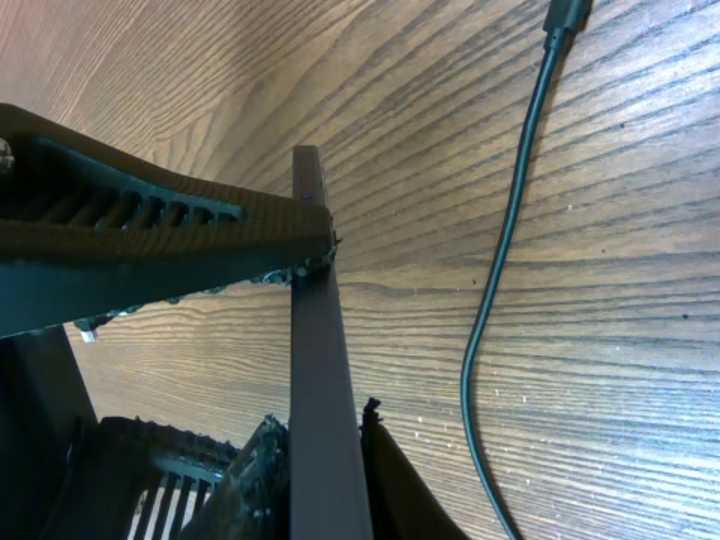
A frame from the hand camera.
real distance the surface at (x=68, y=509) to the surface at (x=593, y=512) = 20.4 cm
the surface at (x=5, y=53) depth value = 53.6 cm
the surface at (x=14, y=159) camera distance = 9.0 cm
depth of the surface at (x=68, y=509) = 12.3 cm
the surface at (x=410, y=420)/the surface at (x=600, y=65) closer to camera = the surface at (x=600, y=65)
